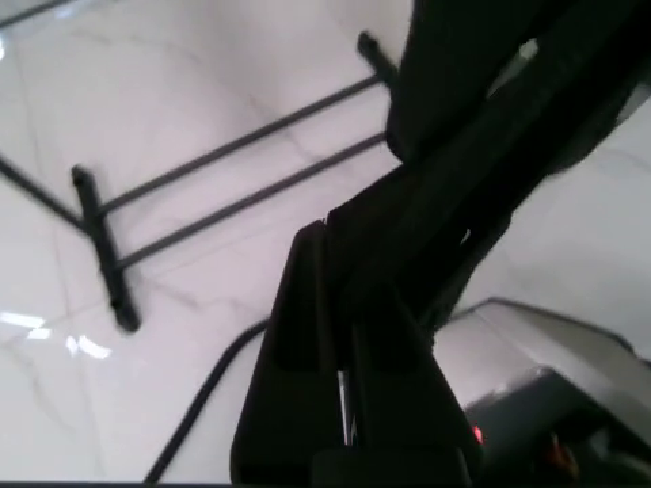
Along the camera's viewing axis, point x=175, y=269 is 85 cm out.
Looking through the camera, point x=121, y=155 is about 96 cm away.
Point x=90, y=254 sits 86 cm from the camera.
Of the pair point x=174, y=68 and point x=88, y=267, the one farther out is point x=174, y=68.
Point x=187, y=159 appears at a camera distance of 95 cm.
